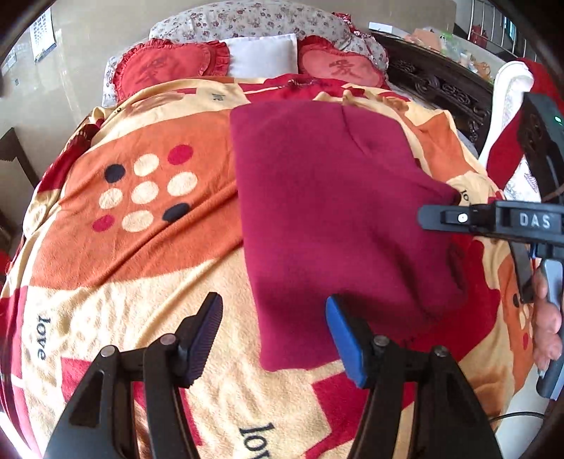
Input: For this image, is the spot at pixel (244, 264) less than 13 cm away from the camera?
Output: no
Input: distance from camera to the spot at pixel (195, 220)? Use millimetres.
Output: 214 mm
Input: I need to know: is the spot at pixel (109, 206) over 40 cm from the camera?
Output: no
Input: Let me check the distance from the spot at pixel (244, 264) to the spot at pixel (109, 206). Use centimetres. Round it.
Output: 19 cm
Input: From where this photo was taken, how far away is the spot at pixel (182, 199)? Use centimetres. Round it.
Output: 22 cm
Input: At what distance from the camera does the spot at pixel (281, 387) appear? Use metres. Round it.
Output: 0.14 m
